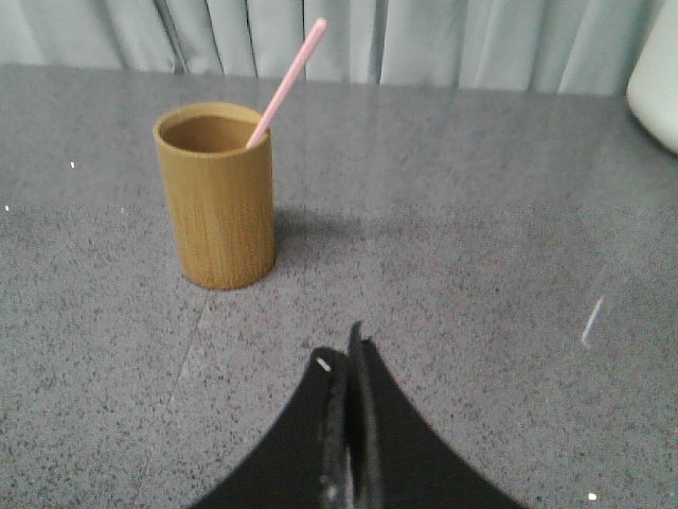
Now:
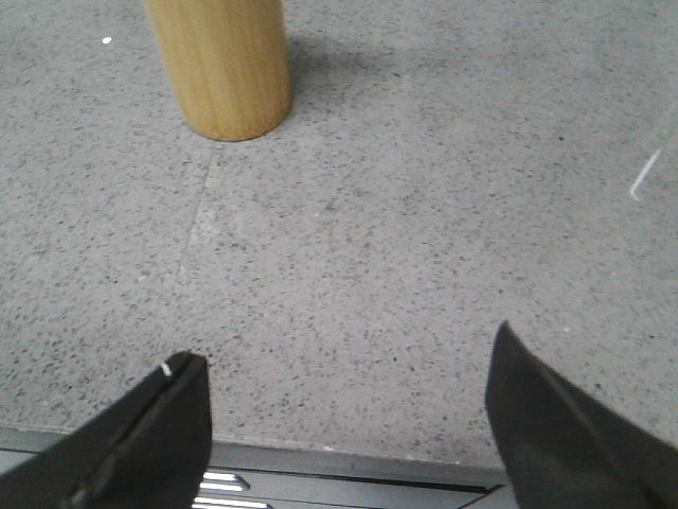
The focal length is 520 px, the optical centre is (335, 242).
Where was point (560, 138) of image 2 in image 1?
[497, 289]
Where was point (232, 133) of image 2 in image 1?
[224, 282]
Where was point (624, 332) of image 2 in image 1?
[560, 452]
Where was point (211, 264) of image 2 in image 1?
[198, 394]
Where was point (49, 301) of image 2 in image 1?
[49, 429]
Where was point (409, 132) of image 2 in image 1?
[372, 283]
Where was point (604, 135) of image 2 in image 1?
[532, 287]
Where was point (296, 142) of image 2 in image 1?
[277, 291]
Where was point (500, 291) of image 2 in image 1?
[451, 415]
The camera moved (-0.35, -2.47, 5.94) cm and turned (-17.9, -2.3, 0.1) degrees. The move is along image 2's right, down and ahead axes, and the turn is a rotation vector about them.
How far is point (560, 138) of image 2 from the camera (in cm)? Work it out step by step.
In image 1: (497, 289)
Lens distortion: small
Without the rotation = (497, 289) rotated by (17.9, 2.3, -0.1) degrees = (524, 124)
Parallax in x = 524 - 560 = -36 px
Pixels from centre = 524 - 335 = 189 px
Depth = (focal length * move right - pixels from centre * move ahead) / parallax = (520 * (-0.35) - 189 * 5.94) / (-36) = (-182 - 1122.66) / (-36) = -1304.66 / (-36) = 36.2 cm
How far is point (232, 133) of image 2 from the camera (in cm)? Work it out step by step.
In image 1: (224, 282)
Lens distortion: small
Without the rotation = (224, 282) rotated by (17.9, 2.3, -0.1) degrees = (243, 118)
Parallax in y = 118 - 133 = -15 px
Pixels from centre = 118 - 242 = -124 px
Depth = (focal length * move down - pixels from centre * move ahead) / parallax = (520 * (-2.47) - (-124) * 5.94) / (-15) = (-1284.4 - (-736.56)) / (-15) = -547.84 / (-15) = 36.5 cm
